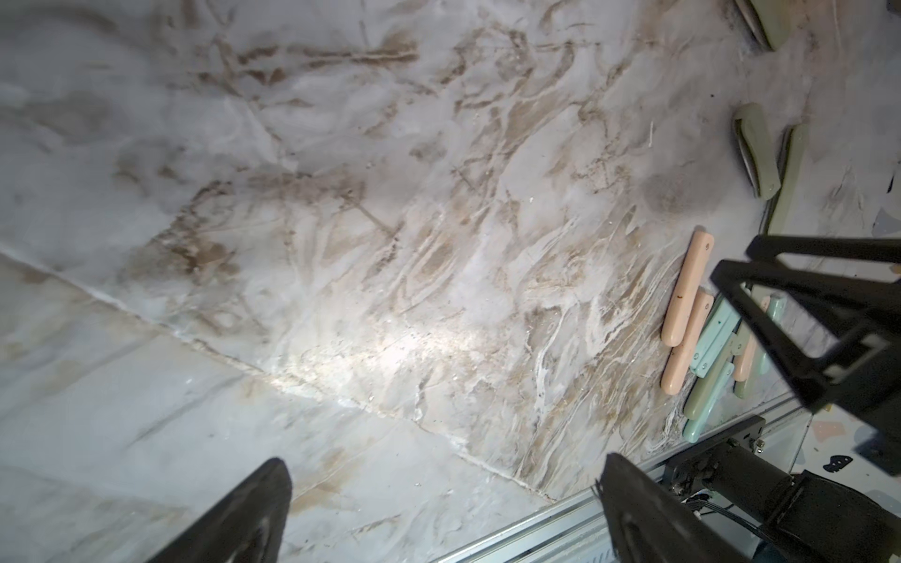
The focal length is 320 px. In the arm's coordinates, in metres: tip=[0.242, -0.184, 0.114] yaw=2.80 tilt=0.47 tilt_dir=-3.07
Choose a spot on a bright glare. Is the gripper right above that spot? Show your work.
Bright glare: pixel (371, 355)
Going straight down, the gripper lands at: (371, 338)
Error right in the picture ≈ -0.001 m
Error up in the picture ≈ -0.010 m
Picture right, in the arm's axes = (cos(yaw), sin(yaw)) = (cos(2.80), sin(2.80)) = (-0.942, 0.335)
Picture up, in the arm's axes = (-sin(yaw), cos(yaw)) = (-0.335, -0.942)
Move = error right · picture right + error up · picture up = -0.001 · (-0.942, 0.335) + (-0.010) · (-0.335, -0.942) = (0.004, 0.009) m
Target = tip + move = (0.242, -0.184) + (0.004, 0.009) = (0.246, -0.175) m
Distance to move = √(0.004² + 0.009²) = 0.010 m
Lined up (within 0.02 m)? 0.010 < 0.02, so yes
